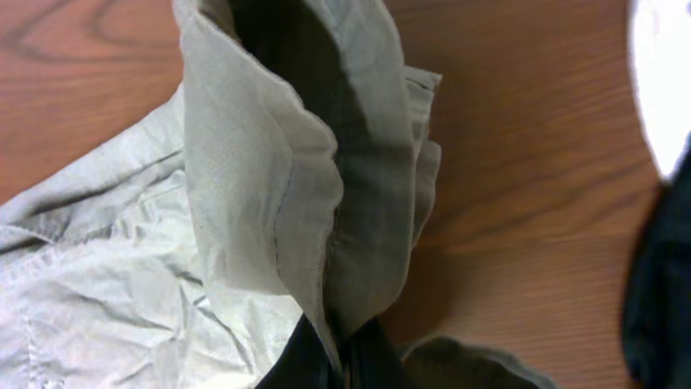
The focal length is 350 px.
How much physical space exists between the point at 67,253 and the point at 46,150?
0.412 feet

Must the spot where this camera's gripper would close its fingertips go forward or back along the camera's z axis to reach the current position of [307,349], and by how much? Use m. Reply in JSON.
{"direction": "back", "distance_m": 0.028}

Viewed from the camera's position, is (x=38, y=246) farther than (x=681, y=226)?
Yes

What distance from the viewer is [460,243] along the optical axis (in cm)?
27.3

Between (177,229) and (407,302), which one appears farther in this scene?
(407,302)

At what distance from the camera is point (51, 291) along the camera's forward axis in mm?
279

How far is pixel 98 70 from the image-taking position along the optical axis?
32.8cm

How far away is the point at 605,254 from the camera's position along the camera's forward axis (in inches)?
10.12

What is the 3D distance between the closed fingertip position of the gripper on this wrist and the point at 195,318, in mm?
200

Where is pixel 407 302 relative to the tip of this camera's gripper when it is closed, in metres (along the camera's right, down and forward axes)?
(0.052, 0.052, 0.183)

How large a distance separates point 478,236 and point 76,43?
0.406 metres

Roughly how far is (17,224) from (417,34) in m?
0.365

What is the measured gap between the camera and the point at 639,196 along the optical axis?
0.834 feet

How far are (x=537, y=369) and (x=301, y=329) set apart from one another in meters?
0.265

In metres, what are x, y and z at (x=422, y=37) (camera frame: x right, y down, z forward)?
(0.065, -0.126, 0.282)

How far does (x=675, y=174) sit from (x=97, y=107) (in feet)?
1.567

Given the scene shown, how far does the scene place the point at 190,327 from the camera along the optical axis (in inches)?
10.05

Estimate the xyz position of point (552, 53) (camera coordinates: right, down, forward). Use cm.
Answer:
(16.1, -10.7, 26.6)

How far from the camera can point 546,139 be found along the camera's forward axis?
0.870ft

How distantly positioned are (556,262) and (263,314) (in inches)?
8.60

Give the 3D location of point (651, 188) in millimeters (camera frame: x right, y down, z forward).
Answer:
(226, -3, 253)

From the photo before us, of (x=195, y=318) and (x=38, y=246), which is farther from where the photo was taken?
(x=38, y=246)

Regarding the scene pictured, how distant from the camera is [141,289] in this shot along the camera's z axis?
265 millimetres

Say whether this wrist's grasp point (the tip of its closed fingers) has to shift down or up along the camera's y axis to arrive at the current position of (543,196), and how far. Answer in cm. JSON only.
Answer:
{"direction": "up", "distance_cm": 3.2}

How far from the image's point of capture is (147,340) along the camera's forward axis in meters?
0.264
